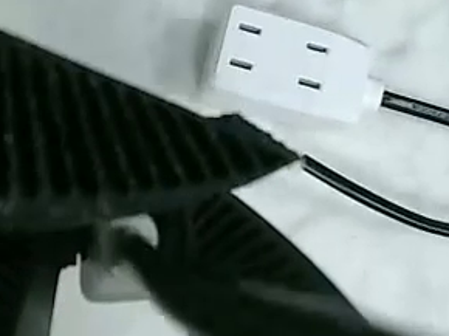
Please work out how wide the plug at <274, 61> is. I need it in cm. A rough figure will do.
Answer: 3 cm.
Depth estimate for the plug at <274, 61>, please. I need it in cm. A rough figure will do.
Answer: 24 cm.
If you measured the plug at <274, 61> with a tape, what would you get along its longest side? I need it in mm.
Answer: 56 mm.
